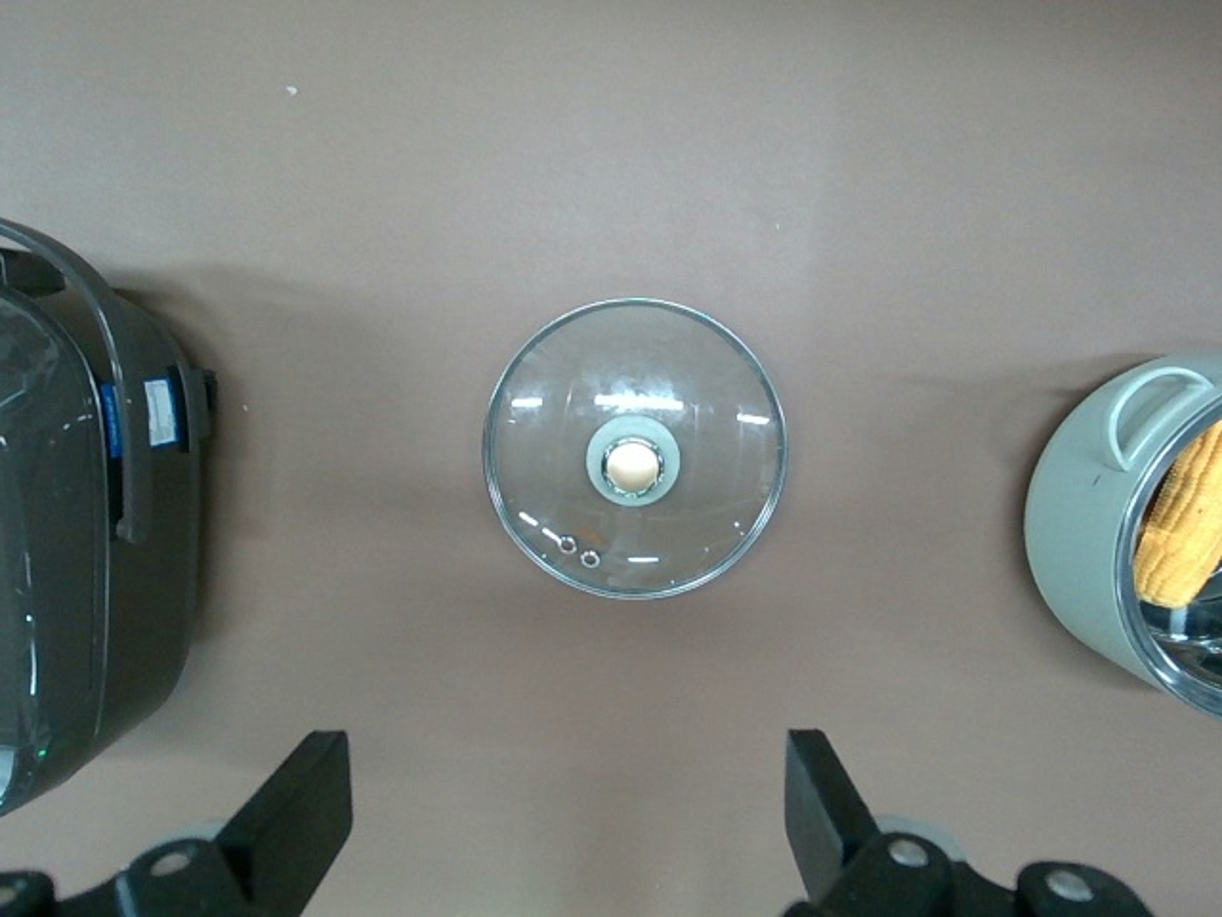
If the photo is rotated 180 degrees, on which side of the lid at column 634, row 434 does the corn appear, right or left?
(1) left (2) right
1
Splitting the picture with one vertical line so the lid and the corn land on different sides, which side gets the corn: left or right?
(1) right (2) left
1
